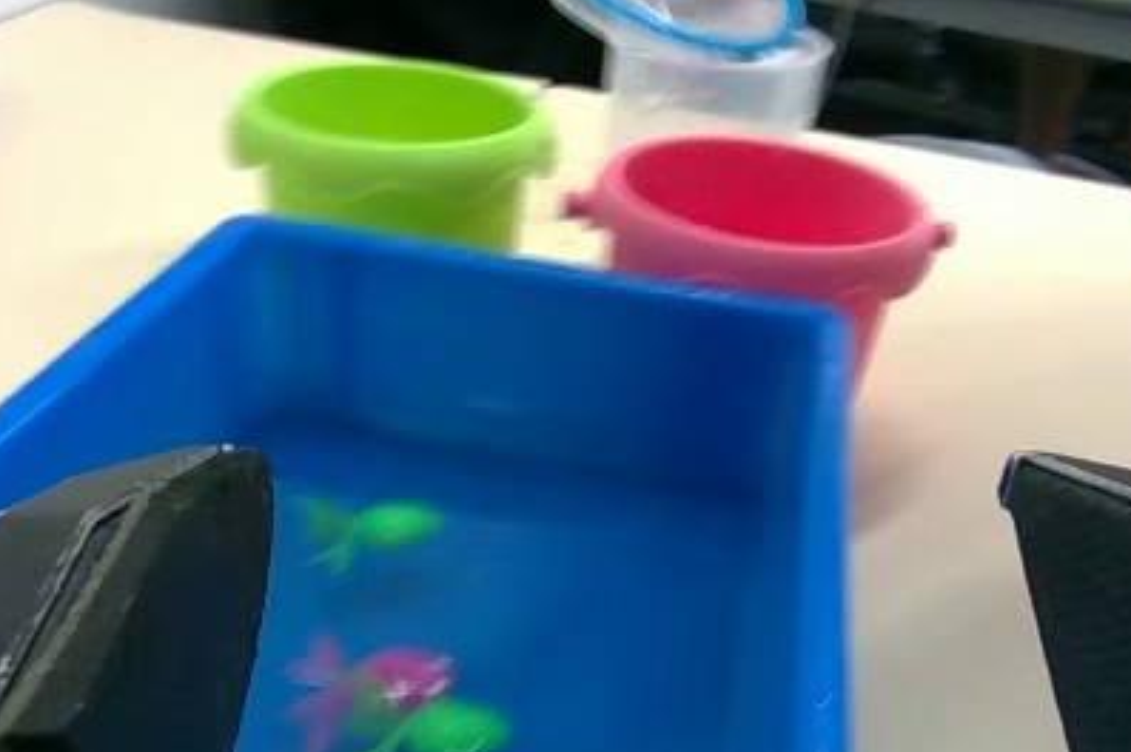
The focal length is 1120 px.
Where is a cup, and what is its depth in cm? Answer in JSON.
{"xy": [767, 103], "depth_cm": 41.1}
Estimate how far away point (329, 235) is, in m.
0.332
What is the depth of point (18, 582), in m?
0.064
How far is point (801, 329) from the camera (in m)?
0.318
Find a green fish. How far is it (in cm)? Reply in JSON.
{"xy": [388, 528], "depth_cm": 31.1}
